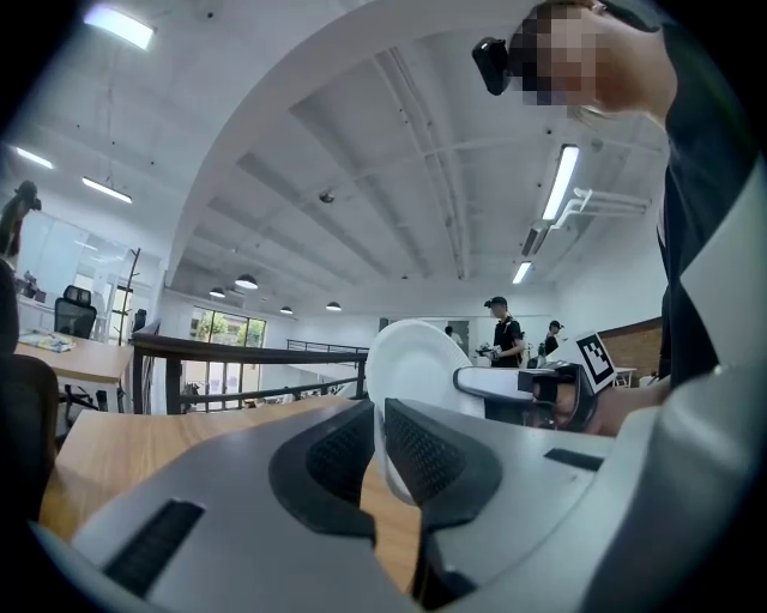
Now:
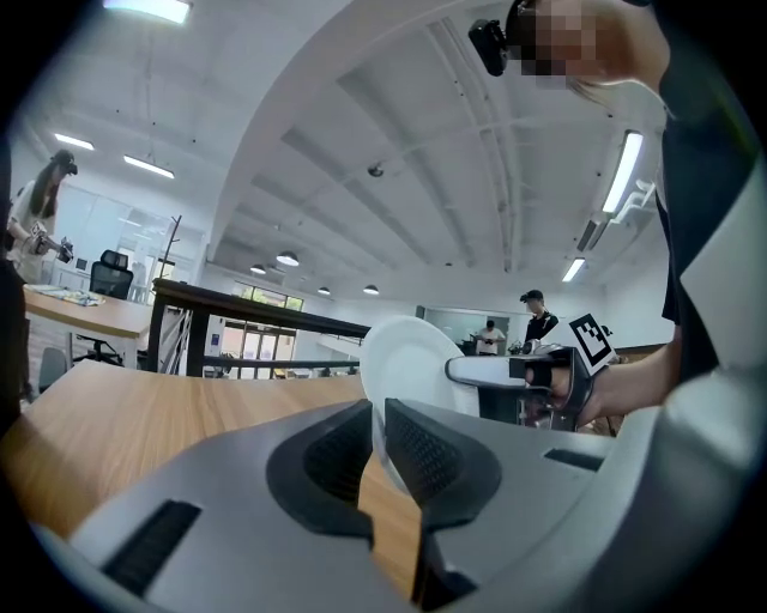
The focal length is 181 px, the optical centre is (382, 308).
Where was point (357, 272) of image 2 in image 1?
[318, 290]
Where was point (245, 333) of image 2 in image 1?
[208, 363]
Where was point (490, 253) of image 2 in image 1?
[444, 264]
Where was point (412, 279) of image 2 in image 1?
[373, 293]
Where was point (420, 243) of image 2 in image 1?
[377, 259]
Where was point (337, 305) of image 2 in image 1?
[301, 324]
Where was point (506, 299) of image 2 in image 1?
[463, 305]
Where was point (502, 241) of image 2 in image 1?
[453, 253]
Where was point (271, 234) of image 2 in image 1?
[229, 256]
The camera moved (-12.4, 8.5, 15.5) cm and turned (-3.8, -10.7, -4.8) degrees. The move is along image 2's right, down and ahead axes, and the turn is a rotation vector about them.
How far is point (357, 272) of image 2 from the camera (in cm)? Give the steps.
In image 1: (318, 290)
Lens distortion: small
With the camera's turn undone = (318, 290) rotated by (3.8, 10.7, 4.8) degrees = (356, 275)
Parallax in y = 275 - 272 = 3 px, too small to triangulate
Depth by eye ≈ 787.0 cm
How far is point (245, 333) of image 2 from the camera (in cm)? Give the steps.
In image 1: (208, 363)
Lens distortion: too large to triangulate
Depth by eye ≈ 670.2 cm
